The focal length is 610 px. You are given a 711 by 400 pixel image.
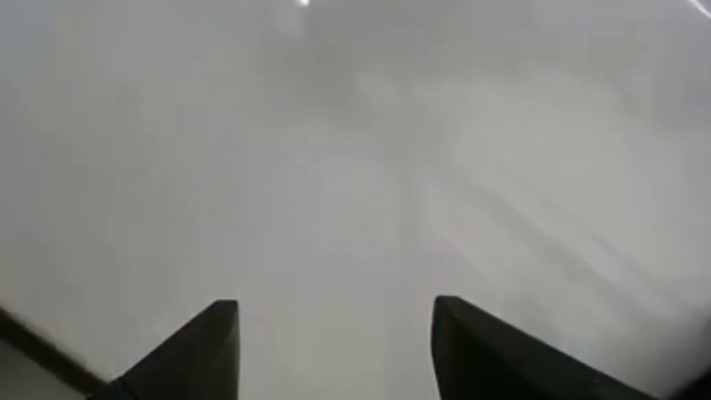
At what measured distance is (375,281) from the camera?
1.004 ft

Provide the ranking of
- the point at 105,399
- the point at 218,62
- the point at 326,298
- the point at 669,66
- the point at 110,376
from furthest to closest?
the point at 110,376 → the point at 326,298 → the point at 218,62 → the point at 669,66 → the point at 105,399

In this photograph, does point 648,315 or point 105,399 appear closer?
point 105,399

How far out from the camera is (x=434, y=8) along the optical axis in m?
0.258

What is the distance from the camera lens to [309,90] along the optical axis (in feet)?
0.908

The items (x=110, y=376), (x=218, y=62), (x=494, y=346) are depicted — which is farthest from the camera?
(x=110, y=376)

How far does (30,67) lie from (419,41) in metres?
0.191

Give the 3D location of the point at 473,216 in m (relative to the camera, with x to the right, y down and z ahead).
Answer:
(0.054, 0.008, 0.287)

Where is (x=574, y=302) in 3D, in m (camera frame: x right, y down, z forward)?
(0.102, 0.048, 0.295)

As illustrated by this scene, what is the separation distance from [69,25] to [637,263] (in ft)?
0.937

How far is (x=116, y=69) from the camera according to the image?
28.6cm

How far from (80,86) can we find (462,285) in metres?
0.212

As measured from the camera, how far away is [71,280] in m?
0.333

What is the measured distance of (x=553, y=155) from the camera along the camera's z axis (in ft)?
0.895

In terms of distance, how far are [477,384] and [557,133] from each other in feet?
0.658

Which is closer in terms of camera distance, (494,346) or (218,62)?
(494,346)

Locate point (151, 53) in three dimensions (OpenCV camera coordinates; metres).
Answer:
(-0.096, -0.069, 0.281)

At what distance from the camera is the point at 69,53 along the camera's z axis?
11.27 inches

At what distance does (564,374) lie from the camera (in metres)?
0.078

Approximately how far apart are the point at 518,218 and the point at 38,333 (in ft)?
0.936

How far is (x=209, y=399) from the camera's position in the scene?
76mm

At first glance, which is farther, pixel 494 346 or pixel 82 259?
pixel 82 259

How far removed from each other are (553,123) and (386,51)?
77mm
